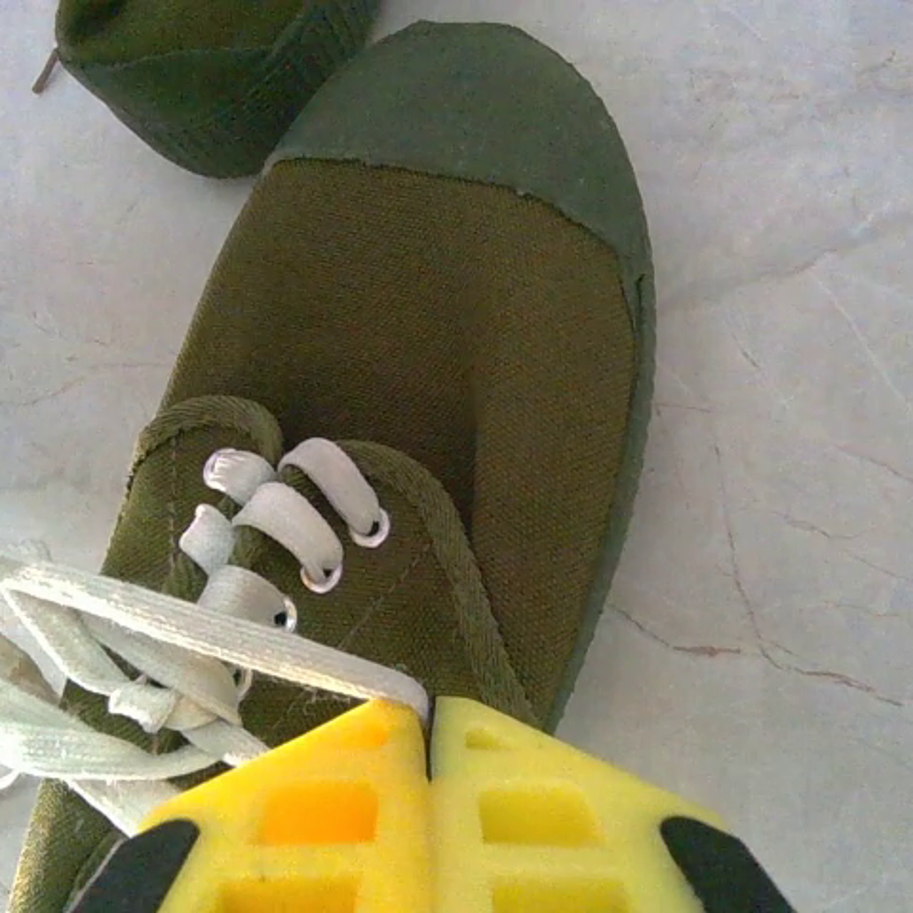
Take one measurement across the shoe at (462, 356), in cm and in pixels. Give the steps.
Real size ≈ 9.3 cm
Opposite edges: (216, 266), (646, 424)
Size in the image = sqrt((646 - 216)^2 + (424 - 266)^2) = 458 px
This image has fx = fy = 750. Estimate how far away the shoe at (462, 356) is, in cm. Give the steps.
Distance from the camera = focal length * real size / size in the image = 750 * 9.3 / 458 = 15.2 cm
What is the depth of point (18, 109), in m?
0.266
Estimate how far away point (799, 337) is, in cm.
15.3
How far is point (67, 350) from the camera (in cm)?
23.3
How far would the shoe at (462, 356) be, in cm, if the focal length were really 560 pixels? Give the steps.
Distance from the camera = focal length * real size / size in the image = 560 * 9.3 / 458 = 11.4 cm
